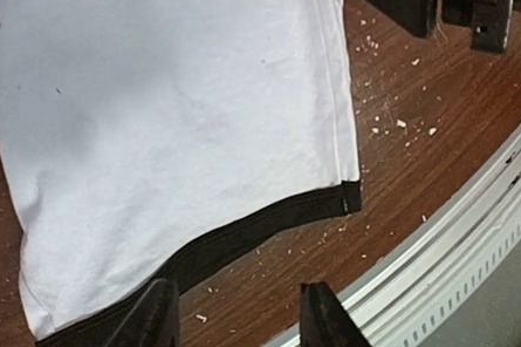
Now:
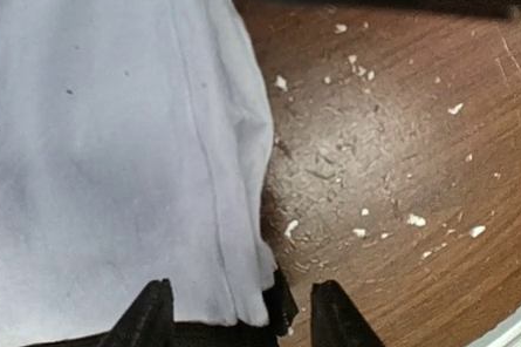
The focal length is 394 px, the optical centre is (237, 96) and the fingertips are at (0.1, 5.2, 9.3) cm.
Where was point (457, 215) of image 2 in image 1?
[420, 120]
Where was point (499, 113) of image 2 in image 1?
[437, 63]
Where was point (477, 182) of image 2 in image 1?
[429, 102]
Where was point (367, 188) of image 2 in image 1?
[377, 105]
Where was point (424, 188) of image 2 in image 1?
[403, 105]
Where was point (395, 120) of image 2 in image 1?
[388, 68]
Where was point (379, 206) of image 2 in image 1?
[383, 115]
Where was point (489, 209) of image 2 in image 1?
[437, 118]
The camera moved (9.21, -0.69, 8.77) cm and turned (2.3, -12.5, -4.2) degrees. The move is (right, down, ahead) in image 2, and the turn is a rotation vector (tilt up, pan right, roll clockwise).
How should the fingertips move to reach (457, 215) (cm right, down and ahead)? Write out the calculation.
Match in image 1: (420, 120)
Lens distortion: large, but it mostly cancels out here
Without the rotation = (420, 120) rotated by (-2.3, 12.5, 4.2) degrees = (536, 159)
Disparity in x = 536 - 457 = 79 px
Pixels from centre = 536 - 237 = 299 px
Depth = (focal length * move right - pixels from centre * move ahead) / disparity = (394 * 9.21 - 299 * 8.77) / 79 = (3628.74 - 2622.23) / 79 = 1006.51 / 79 = 12.7 cm
Right of the camera ~ 8.2 cm
Down from the camera ~ 4.5 cm
Offset = (right, down, depth) - fingertips = (8.2, 4.5, 12.7) - (0.1, 5.2, 9.3) = (8.1, -0.7, 3.4) cm
Between the fingers? no
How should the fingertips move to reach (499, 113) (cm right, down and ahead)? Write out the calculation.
Match in image 1: (437, 63)
Lens distortion: large, but it mostly cancels out here
Without the rotation = (437, 63) rotated by (-2.3, 12.5, 4.2) degrees = (562, 96)
Disparity in x = 562 - 499 = 63 px
Pixels from centre = 562 - 237 = 325 px
Depth = (focal length * move right - pixels from centre * move ahead) / disparity = (394 * 9.21 - 325 * 8.77) / 63 = (3628.74 - 2850.25) / 63 = 778.49 / 63 = 12.4 cm
Right of the camera ~ 9.7 cm
Down from the camera ~ 0.6 cm
Offset = (right, down, depth) - fingertips = (9.7, 0.6, 12.4) - (0.1, 5.2, 9.3) = (9.6, -4.6, 3.1) cm
Between the fingers? no
